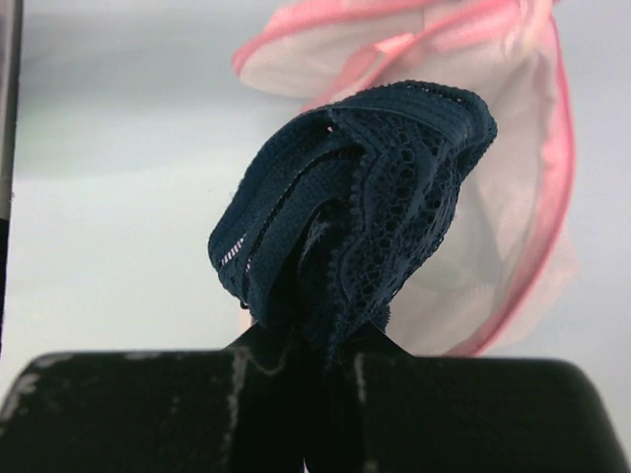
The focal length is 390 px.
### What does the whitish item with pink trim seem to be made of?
It seems to be made of thin, sheer mesh fabric.

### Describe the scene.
A gripper with two dark fingers holds a bunched-up, dark navy lace garment above a pale surface. Behind it is a sheer whitish mesh item with pink edging, which looks like a laundry bag. Part of a dark and metallic-looking edge shows at the far left.

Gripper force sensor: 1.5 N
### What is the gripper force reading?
1.5 N

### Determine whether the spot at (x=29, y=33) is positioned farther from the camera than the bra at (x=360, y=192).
yes

